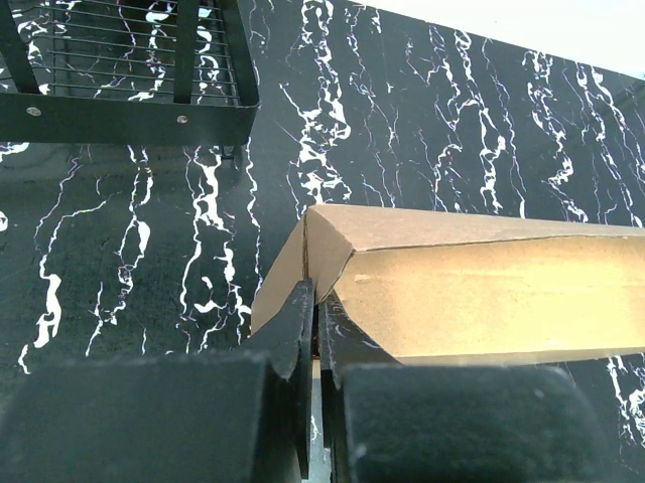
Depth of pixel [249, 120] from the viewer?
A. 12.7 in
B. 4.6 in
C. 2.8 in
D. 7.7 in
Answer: A
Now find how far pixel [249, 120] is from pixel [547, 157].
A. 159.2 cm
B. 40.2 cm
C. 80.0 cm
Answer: B
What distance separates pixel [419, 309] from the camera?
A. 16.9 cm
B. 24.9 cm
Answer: A
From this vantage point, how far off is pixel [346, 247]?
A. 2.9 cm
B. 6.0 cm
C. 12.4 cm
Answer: C
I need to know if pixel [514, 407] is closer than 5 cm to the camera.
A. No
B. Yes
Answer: B
